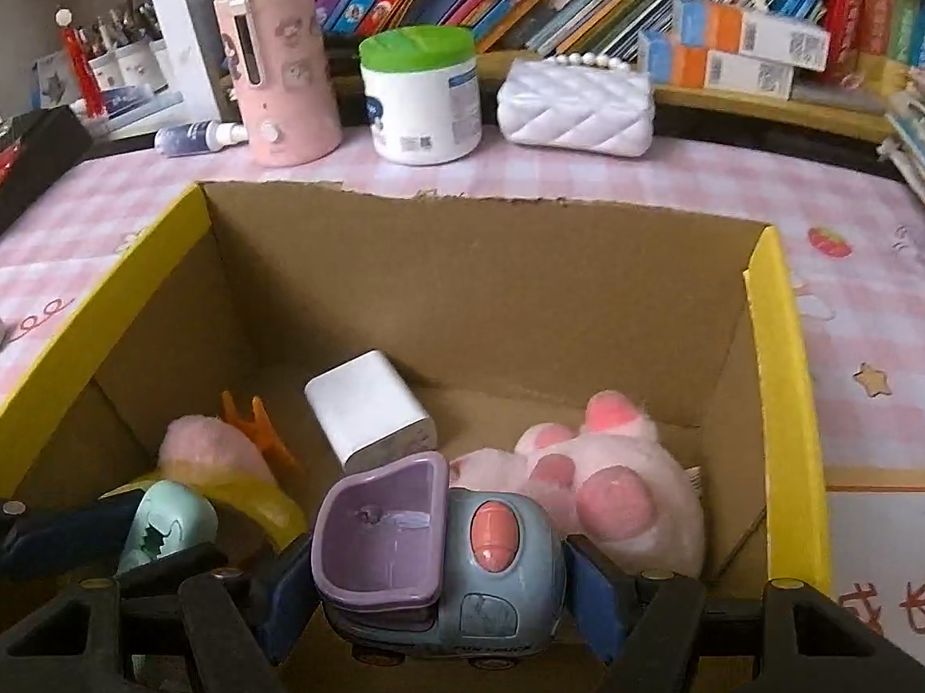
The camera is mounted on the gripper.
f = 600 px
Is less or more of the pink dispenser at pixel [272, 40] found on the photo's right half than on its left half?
less
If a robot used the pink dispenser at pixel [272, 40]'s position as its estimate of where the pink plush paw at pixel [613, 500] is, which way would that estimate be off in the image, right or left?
left
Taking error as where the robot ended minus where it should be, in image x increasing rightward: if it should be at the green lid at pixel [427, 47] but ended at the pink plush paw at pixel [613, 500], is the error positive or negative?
positive
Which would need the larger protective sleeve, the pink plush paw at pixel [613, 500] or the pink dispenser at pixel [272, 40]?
the pink dispenser
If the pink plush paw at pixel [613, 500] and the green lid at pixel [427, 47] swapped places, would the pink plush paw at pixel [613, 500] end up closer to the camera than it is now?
no
